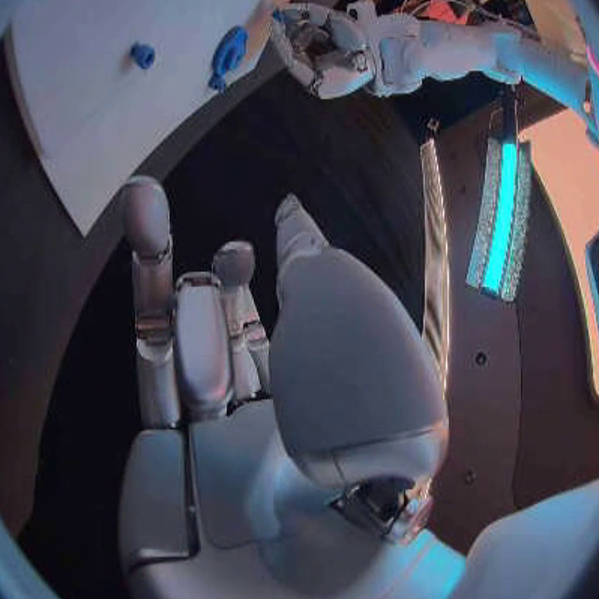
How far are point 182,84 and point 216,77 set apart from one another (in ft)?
0.22

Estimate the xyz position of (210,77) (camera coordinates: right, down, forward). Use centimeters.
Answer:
(-12.3, -24.6, 19.4)

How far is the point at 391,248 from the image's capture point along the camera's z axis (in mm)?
1367

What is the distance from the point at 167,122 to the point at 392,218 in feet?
5.11

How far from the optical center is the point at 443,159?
1806mm

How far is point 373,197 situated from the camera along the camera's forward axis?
1.27m

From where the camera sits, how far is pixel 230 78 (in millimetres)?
254

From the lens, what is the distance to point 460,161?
163.2 centimetres

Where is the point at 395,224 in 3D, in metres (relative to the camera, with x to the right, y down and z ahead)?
(0.760, -0.461, 1.439)

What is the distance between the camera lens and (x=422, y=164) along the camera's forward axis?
6.651ft

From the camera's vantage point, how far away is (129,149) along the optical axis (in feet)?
0.47

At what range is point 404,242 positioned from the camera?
4.943 feet

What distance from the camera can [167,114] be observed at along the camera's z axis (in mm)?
169

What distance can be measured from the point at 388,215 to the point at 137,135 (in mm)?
1541

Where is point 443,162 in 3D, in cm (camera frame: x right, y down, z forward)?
(171.8, -124.4, 180.1)
